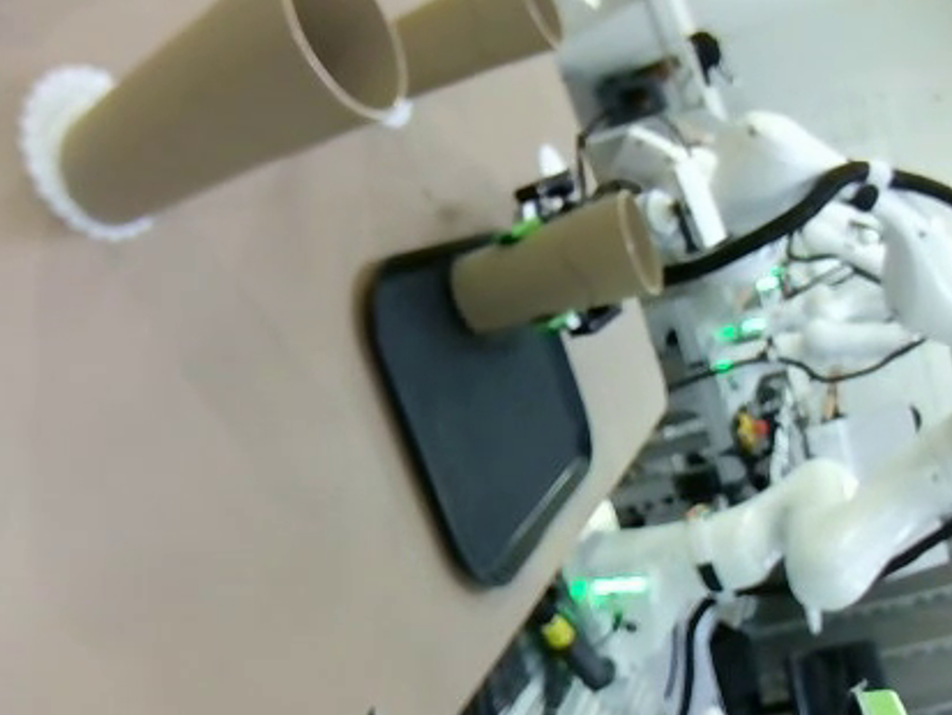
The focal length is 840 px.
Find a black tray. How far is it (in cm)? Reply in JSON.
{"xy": [489, 407], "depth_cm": 71.4}
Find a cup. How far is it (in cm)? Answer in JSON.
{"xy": [289, 63], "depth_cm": 28.4}
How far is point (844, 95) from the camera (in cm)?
478.4
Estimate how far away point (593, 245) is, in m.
0.615
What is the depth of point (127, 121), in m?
0.321
